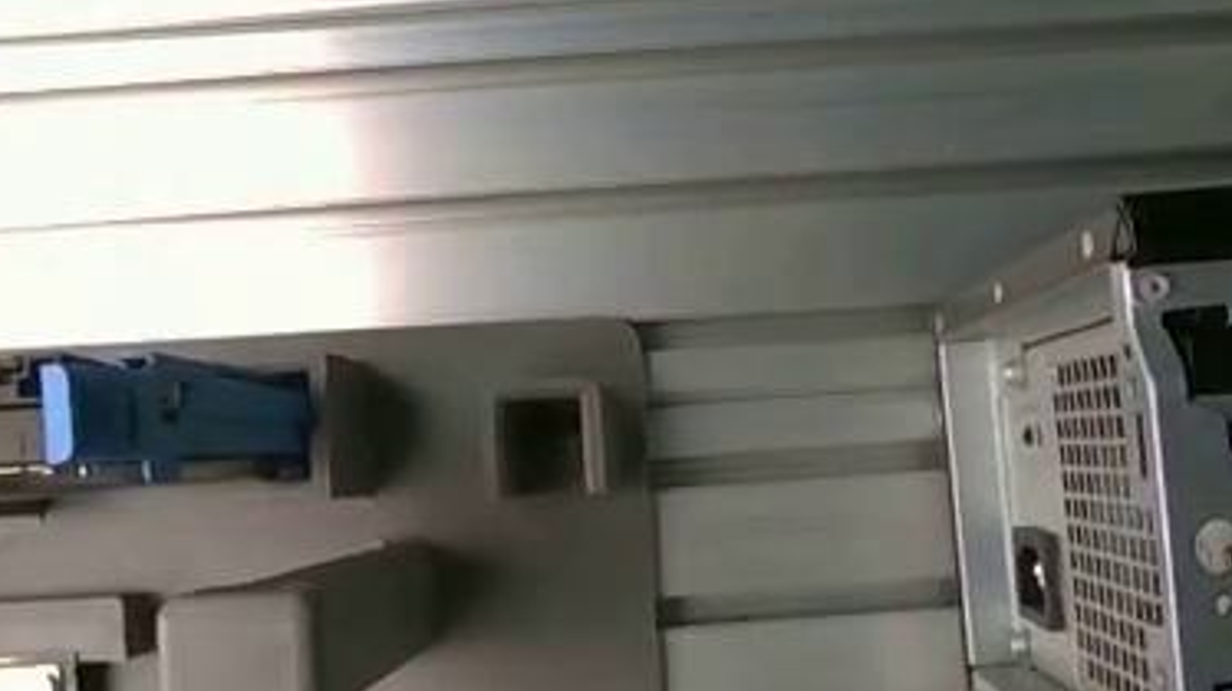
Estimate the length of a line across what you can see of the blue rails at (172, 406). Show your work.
Physical span ~ 2.4 cm
Opposite edges: (172, 357), (172, 482)
Span in pixels = 482 - 357 = 125 px
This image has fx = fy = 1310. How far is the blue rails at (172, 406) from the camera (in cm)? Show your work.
Depth = focal length * physical span / span in pixels = 1310 * 2.4 / 125 = 25.2 cm
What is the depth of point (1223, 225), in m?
0.21
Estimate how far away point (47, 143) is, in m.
0.38
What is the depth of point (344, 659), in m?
0.26
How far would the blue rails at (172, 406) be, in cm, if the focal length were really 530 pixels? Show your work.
Depth = focal length * physical span / span in pixels = 530 * 2.4 / 125 = 10.2 cm
